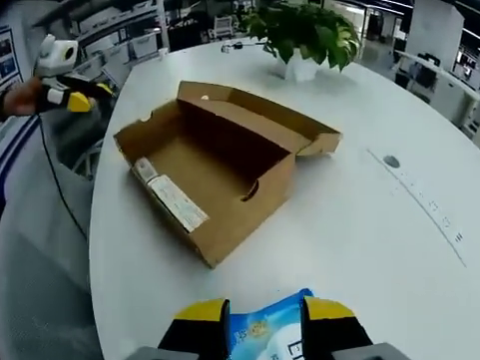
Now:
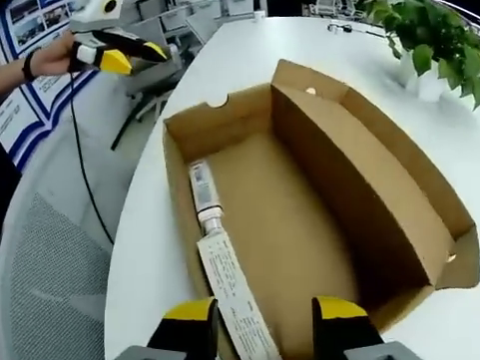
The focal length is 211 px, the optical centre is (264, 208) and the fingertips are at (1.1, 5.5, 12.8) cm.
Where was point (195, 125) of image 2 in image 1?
[134, 135]
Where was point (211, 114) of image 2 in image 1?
[143, 126]
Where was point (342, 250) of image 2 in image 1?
[243, 181]
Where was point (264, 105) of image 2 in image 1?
[176, 113]
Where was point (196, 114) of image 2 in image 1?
[133, 128]
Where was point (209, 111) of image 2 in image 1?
[141, 124]
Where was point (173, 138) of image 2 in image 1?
[121, 147]
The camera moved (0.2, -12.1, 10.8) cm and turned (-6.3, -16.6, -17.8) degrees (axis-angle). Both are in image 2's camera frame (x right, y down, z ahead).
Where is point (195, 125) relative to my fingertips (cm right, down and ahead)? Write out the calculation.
In image 1: (134, 135)
Lens distortion: too large to triangulate
Depth ≈ 24.9 cm
Right of the camera ≈ -9.0 cm
Down from the camera ≈ -10.8 cm
Offset = (right, down, depth) − fingertips = (-9.0, -10.8, 24.9) − (1.1, 5.5, 12.8) = (-10.1, -16.3, 12.1) cm
Is that point where the fingertips would close? no
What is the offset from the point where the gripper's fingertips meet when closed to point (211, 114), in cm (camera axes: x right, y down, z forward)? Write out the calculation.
In image 1: (143, 126)
Lens distortion: too large to triangulate
Depth ≈ 24.7 cm
Right of the camera ≈ -6.9 cm
Down from the camera ≈ -12.2 cm
Offset = (right, down, depth) − fingertips = (-6.9, -12.2, 24.7) − (1.1, 5.5, 12.8) = (-8.0, -17.7, 11.9) cm
Is that point where the fingertips would close? no
